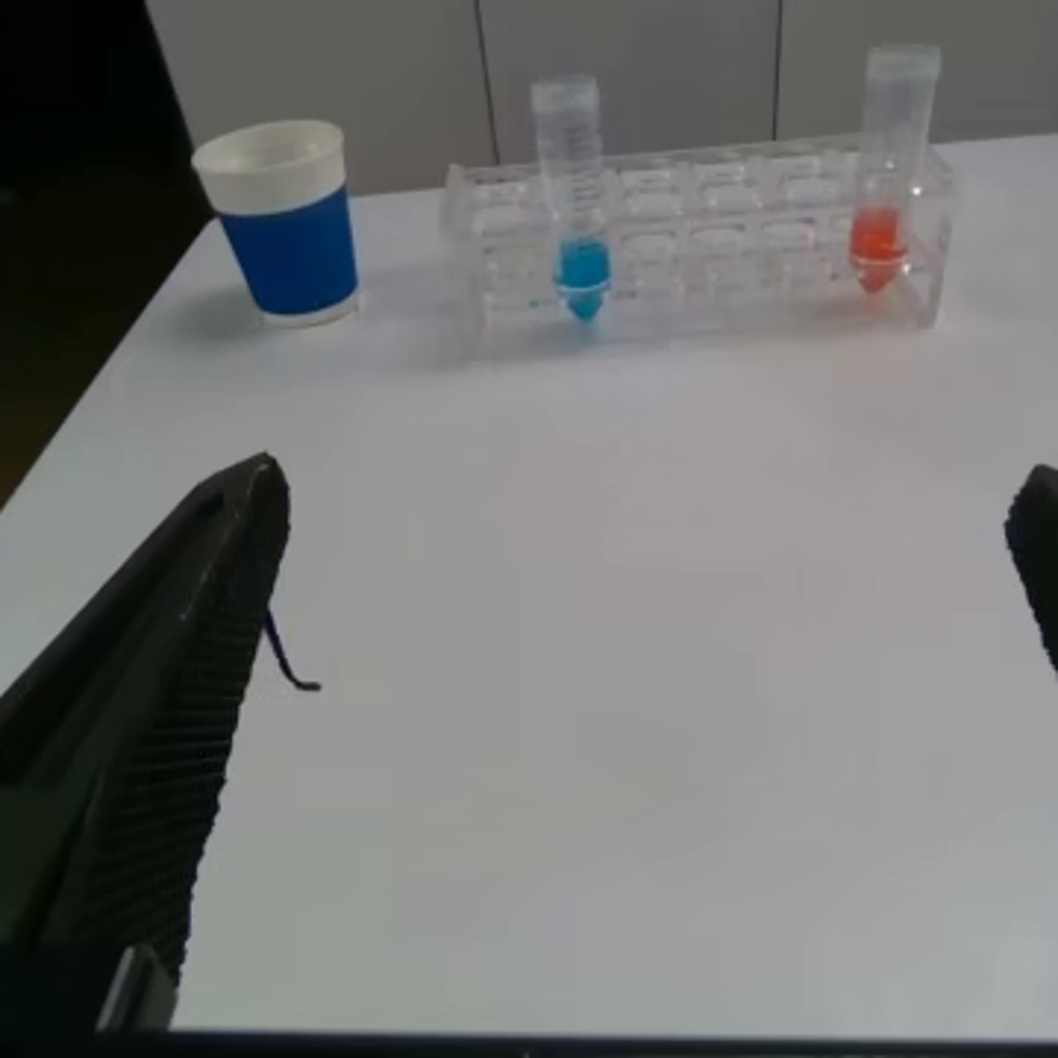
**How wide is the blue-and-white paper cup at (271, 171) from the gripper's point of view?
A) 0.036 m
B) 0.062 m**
B

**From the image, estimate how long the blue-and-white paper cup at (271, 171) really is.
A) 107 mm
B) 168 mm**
A

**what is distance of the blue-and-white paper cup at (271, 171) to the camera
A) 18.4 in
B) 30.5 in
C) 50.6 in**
A

